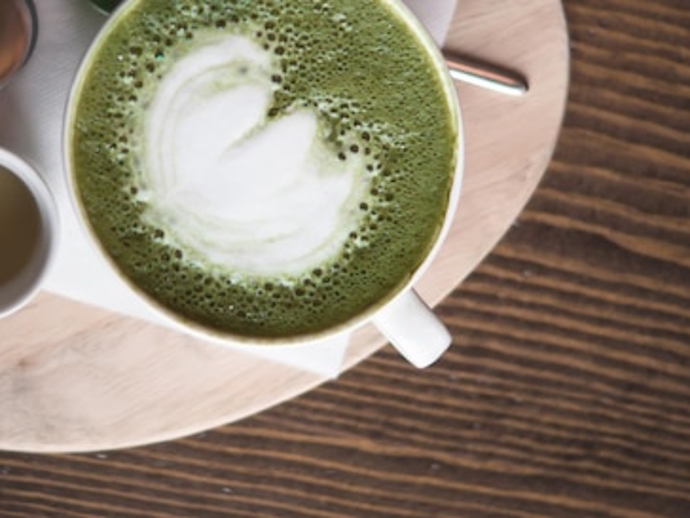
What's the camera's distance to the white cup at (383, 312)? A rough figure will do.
47 cm

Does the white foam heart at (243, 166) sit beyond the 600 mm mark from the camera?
no

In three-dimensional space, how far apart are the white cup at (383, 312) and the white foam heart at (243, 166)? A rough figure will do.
6 cm

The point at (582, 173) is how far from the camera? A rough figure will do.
54 cm

